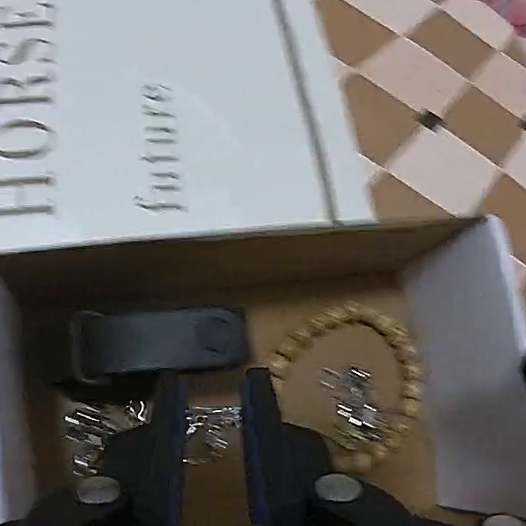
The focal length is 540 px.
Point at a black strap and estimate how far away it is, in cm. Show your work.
Position in the image: (155, 346)
Edge pixels: (145, 312), (146, 374)
Size in pixels = sqrt((146 - 145)^2 + (374 - 312)^2) = 62 px
Physical size ≈ 1.9 cm
Distance = focal length * physical size / size in pixels = 540 * 1.9 / 62 = 16.5 cm
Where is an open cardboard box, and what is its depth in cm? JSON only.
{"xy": [477, 350], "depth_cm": 18.9}
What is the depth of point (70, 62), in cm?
24.6
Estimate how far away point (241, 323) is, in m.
0.166
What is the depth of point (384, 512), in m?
0.072
